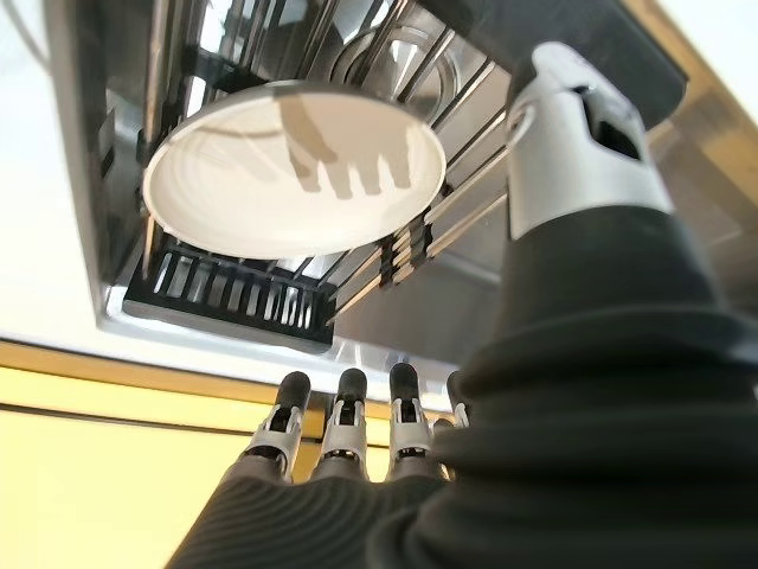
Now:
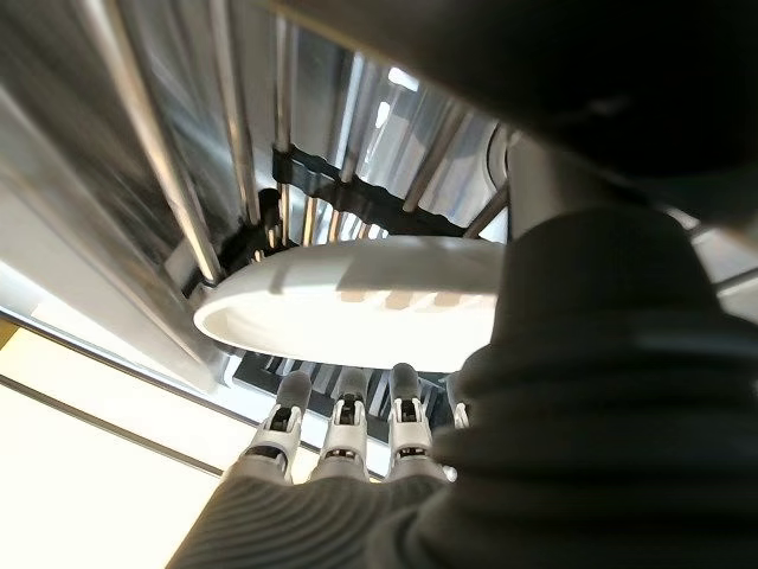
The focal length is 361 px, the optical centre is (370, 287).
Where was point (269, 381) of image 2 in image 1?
[177, 291]
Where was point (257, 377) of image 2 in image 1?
[164, 290]
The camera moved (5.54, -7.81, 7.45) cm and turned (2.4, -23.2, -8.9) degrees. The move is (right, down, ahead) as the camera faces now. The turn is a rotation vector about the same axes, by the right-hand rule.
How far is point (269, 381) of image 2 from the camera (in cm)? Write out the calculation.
In image 1: (177, 291)
Lens distortion: small
Without the rotation = (177, 291) rotated by (-2.4, 23.2, 8.9) degrees = (339, 289)
Shift in y = 289 - 381 = -92 px
Pixels from centre = 289 - 287 = 2 px
Depth = (focal length · move down - pixels from centre · move ahead) / shift = (361 · (-7.81) - 2 · 7.45) / (-92) = (-2819.41 - 14.9) / (-92) = -2834.31 / (-92) = 30.8 cm
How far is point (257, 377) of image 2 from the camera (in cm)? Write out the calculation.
In image 1: (164, 290)
Lens distortion: small
Without the rotation = (164, 290) rotated by (-2.4, 23.2, 8.9) degrees = (329, 287)
Shift in y = 287 - 377 = -90 px
Pixels from centre = 287 - 287 = 0 px
Depth = (focal length · move down - pixels from centre · move ahead) / shift = (361 · (-7.81) - 0 · 7.45) / (-90) = (-2819.41 - 0) / (-90) = -2819.41 / (-90) = 31.3 cm
